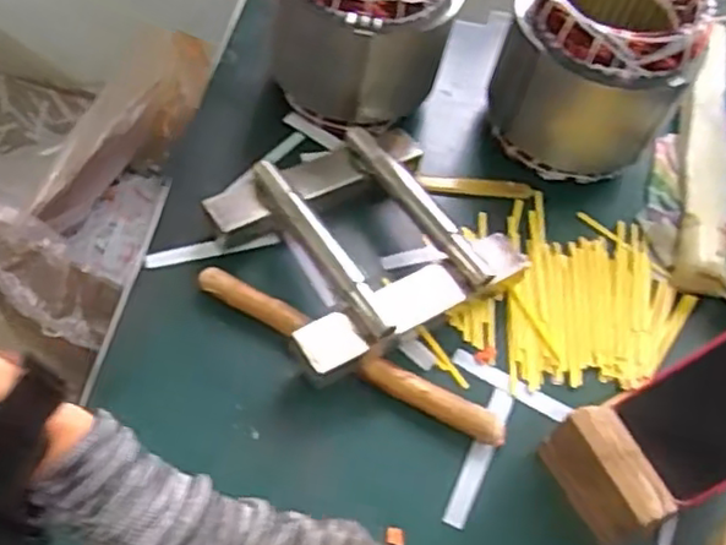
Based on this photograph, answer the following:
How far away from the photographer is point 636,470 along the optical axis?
20.43 inches

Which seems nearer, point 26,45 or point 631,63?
point 631,63

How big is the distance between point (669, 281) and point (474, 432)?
0.230 m

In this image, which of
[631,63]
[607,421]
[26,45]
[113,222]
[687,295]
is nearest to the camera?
[607,421]

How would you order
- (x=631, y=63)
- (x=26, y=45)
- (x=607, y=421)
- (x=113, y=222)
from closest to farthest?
(x=607, y=421), (x=631, y=63), (x=113, y=222), (x=26, y=45)

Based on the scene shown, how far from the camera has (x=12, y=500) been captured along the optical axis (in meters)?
0.320

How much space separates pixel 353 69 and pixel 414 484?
1.100ft

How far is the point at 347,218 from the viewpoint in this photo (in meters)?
0.689

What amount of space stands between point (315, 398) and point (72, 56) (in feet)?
4.027

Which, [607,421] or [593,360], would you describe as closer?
[607,421]

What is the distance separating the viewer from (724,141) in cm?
71.8

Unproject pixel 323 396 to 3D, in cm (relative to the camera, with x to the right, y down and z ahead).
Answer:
(-2.9, 9.1, 57.2)

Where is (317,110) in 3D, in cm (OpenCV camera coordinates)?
(-4.1, -14.4, 68.3)

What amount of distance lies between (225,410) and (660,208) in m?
0.422

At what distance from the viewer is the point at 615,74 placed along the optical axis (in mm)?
607

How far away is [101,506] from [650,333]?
0.461 metres

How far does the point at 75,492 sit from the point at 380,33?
0.426 meters

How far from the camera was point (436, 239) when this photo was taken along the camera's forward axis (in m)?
0.605

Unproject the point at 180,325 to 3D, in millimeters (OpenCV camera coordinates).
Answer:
(-142, 41, 595)

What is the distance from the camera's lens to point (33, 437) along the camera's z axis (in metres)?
0.306

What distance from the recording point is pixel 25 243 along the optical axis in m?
0.941

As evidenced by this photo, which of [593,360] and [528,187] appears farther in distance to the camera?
[528,187]

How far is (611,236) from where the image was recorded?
685 millimetres
